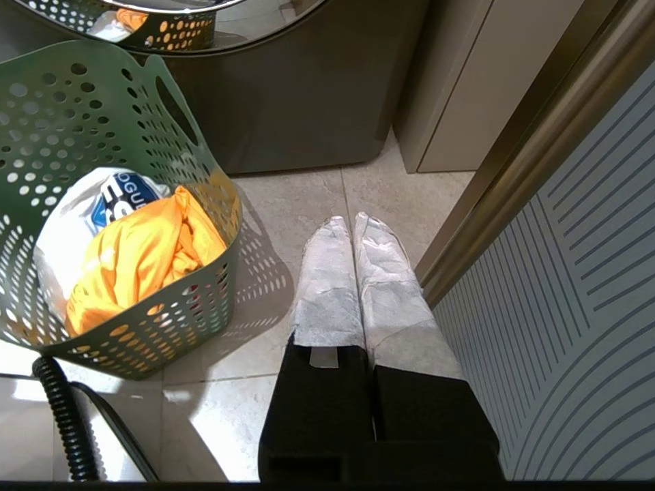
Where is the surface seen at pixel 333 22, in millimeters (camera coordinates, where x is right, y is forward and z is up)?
(9, 598, 302)

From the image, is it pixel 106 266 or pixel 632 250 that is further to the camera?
pixel 106 266

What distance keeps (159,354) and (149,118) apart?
0.340m

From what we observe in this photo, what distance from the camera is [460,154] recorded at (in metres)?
0.883

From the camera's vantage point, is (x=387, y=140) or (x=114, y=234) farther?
(x=387, y=140)

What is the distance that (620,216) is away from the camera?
30.3 cm

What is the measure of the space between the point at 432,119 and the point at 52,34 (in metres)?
0.593

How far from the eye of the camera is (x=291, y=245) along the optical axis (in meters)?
0.816

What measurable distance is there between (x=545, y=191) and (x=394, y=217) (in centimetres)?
50.6

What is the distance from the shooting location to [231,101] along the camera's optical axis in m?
0.690

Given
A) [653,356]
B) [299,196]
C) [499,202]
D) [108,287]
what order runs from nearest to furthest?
[653,356]
[499,202]
[108,287]
[299,196]

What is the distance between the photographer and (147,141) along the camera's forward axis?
70.1 cm

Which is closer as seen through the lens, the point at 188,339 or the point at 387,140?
the point at 188,339

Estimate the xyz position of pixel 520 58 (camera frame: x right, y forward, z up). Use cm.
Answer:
(29.7, 68.2, 28.7)

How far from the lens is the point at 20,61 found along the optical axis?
0.546m

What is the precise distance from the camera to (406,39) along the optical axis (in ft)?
2.177

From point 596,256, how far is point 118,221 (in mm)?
579

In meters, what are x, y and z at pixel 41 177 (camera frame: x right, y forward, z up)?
(-0.445, 0.674, 0.106)

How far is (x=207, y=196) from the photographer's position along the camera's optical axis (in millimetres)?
612

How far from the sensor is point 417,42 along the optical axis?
29.35 inches

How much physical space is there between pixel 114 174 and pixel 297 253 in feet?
1.084

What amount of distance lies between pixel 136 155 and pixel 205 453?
0.488 m

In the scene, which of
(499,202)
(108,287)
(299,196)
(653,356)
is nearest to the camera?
(653,356)
